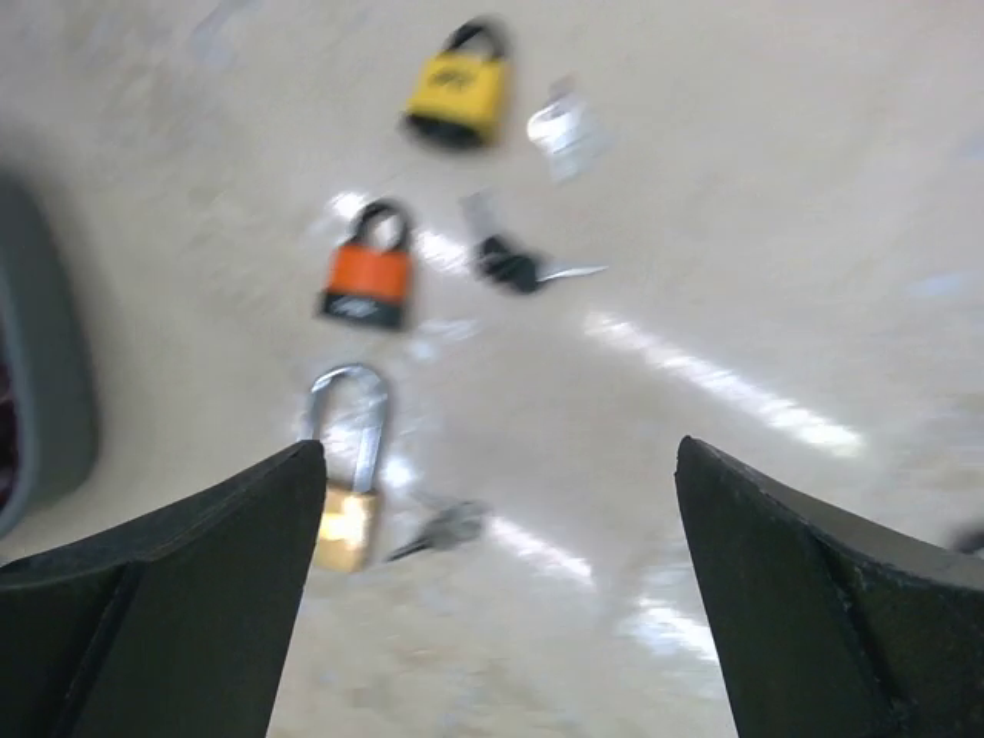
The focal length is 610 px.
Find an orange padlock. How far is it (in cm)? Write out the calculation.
Position in the image: (366, 291)
Opposite edges: (335, 252), (410, 271)
Apparent span = sqrt((410 - 335)^2 + (271 - 252)^2) = 77 px
Actual span: about 4.3 cm
Distance from the camera = focal length * actual span / apparent span = 610 * 4.3 / 77 = 34.1 cm
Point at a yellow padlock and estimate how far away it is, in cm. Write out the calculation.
Position in the image: (455, 106)
Opposite edges: (427, 66), (505, 102)
Apparent span = sqrt((505 - 427)^2 + (102 - 66)^2) = 86 px
Actual span: about 4.5 cm
Distance from the camera = focal length * actual span / apparent span = 610 * 4.5 / 86 = 31.9 cm
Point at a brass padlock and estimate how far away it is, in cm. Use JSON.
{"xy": [349, 511], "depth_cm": 34.6}
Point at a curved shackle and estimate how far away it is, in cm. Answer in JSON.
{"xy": [374, 385], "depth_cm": 35.0}
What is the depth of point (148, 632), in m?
0.074
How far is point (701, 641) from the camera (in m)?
0.319
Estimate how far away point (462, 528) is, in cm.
34.2
